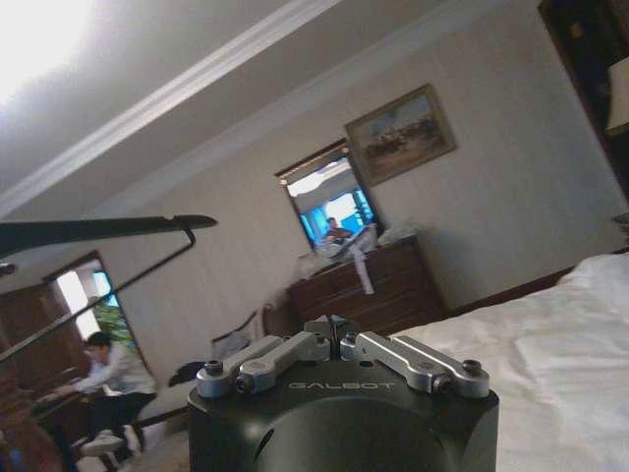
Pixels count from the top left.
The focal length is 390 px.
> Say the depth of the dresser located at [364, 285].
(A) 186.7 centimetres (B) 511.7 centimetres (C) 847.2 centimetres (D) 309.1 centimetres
D
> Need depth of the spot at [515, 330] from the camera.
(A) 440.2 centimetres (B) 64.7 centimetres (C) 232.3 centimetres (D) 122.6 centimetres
D
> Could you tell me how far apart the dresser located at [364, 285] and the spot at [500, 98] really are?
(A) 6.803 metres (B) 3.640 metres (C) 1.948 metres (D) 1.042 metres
C
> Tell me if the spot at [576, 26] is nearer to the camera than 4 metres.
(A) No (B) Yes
B
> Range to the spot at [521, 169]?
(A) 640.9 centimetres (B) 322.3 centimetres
B
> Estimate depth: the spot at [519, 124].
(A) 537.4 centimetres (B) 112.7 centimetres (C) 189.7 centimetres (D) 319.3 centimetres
D
